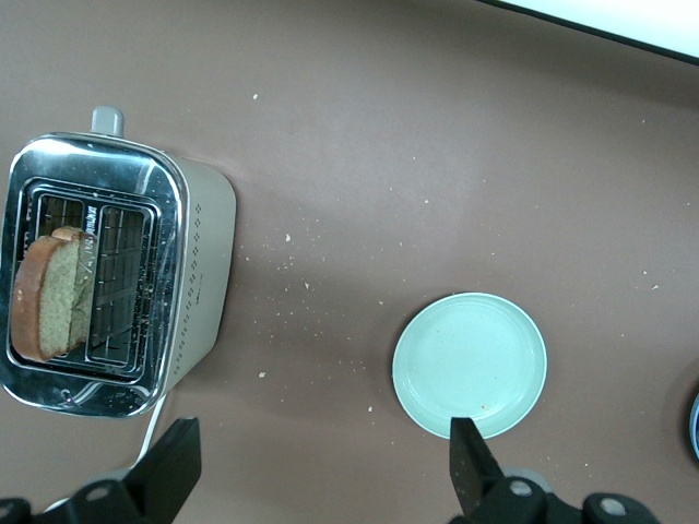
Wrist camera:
The width of the top bread slice at (55,281) is 2.5 inches.
A string stretched from the top bread slice at (55,281) to the toaster at (156,210) would measure 3.7 inches.
End to end, the top bread slice at (55,281) spans about 4.1 inches.
The distance between the lens and the top bread slice at (55,281) is 12.8 inches.
The camera depth at the toaster at (156,210) is 14.0 inches.
